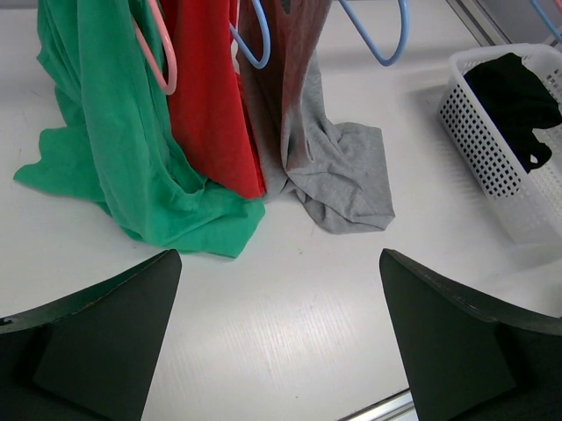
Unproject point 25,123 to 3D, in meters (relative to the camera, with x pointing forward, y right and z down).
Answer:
(0.464, -0.350, -0.126)

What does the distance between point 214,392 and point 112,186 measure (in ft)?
0.806

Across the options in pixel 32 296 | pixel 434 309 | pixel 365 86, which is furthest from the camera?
pixel 365 86

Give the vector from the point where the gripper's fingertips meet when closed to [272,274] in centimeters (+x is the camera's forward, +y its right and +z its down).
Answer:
(29.7, -1.2, 5.9)

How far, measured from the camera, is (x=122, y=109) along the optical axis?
0.806 feet

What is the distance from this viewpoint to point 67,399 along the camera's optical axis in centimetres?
7.3

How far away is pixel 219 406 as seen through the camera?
0.374 metres

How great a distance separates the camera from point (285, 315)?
42.9 cm

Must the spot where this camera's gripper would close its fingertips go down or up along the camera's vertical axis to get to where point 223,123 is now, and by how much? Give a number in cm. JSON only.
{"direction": "up", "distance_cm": 9.5}

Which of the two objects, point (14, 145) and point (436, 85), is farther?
point (436, 85)

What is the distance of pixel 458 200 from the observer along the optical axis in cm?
56.1

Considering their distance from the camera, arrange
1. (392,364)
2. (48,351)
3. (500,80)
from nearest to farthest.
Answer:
1. (48,351)
2. (392,364)
3. (500,80)

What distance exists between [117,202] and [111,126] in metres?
0.103

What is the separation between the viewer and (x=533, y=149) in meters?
0.541

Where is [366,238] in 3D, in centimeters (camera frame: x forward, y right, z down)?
(49.7, 12.0, 3.2)

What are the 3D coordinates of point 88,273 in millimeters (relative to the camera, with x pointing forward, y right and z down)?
(402, -229, 67)

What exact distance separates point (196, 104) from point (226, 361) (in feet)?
0.924

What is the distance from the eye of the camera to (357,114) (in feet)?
1.945

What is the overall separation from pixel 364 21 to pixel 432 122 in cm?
26.7

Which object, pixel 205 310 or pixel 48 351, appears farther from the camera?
pixel 205 310

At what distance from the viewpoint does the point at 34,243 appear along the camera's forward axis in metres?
0.404

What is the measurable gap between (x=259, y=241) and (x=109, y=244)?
0.186m

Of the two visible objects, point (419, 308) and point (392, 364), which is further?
point (392, 364)

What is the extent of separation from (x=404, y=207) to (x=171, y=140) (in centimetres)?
35.5

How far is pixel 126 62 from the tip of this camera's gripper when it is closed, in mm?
165

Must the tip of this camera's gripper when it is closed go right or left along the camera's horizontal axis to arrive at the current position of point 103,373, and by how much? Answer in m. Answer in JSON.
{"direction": "left", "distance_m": 0.044}

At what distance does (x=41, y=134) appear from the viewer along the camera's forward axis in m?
0.441
